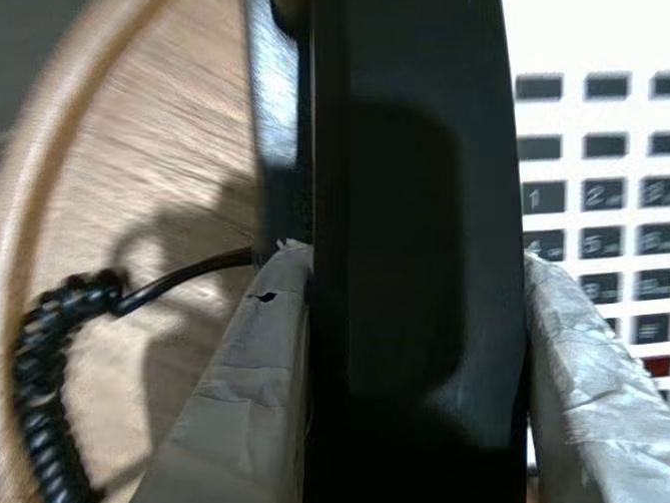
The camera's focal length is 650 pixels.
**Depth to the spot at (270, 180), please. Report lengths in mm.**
It's roughly 170 mm from the lens.

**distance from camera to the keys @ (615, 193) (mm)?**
Approximately 213 mm.

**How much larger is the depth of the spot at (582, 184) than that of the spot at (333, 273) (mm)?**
By about 110 mm.

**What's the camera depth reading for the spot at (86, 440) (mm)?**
About 233 mm from the camera.

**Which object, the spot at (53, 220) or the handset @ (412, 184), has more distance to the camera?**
The spot at (53, 220), I'd say.

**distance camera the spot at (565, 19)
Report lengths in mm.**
It's roughly 204 mm from the lens.

